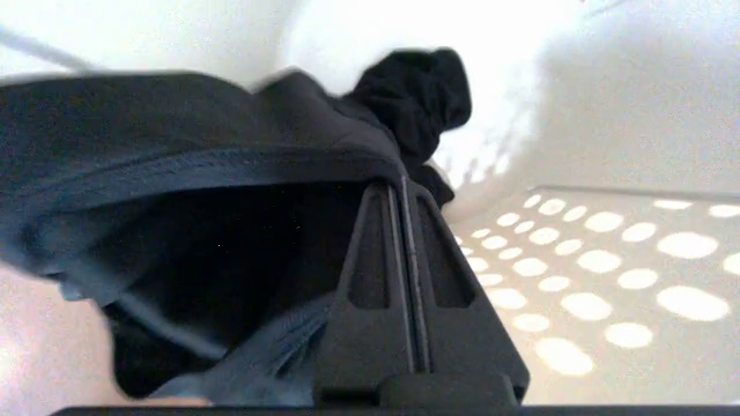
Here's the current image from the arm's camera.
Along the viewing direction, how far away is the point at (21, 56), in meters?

Looks like 0.391 m.

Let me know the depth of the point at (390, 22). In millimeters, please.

It's 391 mm away.

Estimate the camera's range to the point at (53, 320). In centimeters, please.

Roughly 43.6 cm from the viewpoint.

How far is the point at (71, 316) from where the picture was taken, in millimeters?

436 mm, roughly.

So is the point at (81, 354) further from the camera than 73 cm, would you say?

No.

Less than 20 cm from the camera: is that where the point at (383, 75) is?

No.

